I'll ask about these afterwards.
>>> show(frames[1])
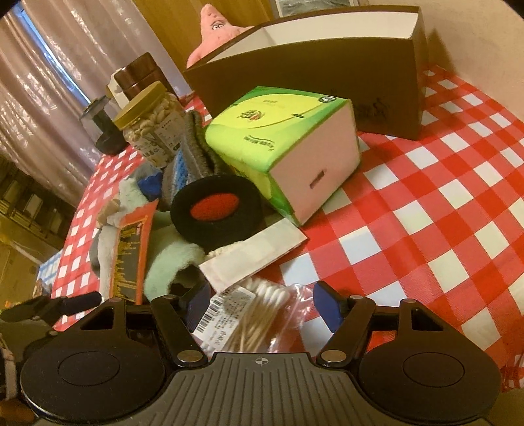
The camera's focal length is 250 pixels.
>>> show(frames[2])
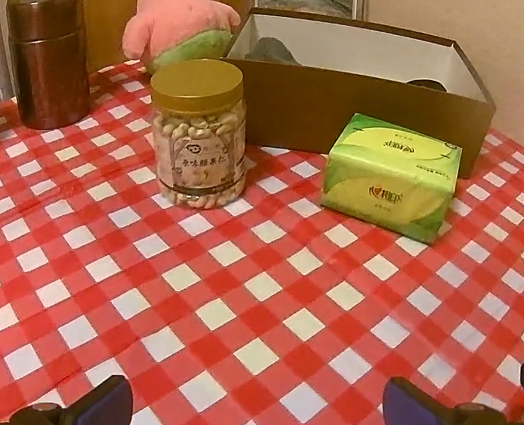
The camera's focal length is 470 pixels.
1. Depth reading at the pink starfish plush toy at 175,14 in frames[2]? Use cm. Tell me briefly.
Roughly 67.5cm.
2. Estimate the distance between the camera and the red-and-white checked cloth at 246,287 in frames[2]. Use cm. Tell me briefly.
Depth: 42.7cm.
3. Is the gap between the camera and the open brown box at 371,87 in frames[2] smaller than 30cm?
No.
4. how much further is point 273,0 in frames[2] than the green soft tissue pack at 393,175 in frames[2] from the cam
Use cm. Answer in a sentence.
Point 273,0 in frames[2] sits 34.8cm further back.
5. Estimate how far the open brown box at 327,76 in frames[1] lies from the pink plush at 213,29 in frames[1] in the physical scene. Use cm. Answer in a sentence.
My estimate is 44.9cm.
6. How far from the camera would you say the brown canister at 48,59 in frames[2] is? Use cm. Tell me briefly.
About 56.4cm.
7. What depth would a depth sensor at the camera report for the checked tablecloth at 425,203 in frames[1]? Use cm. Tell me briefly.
Somewhere near 18.0cm.
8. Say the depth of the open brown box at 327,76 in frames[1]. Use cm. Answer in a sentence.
The camera is 21.8cm from the open brown box at 327,76 in frames[1].
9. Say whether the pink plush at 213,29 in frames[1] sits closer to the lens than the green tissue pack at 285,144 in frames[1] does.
No.
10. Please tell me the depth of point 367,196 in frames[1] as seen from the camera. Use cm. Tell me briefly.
Roughly 21.0cm from the viewpoint.
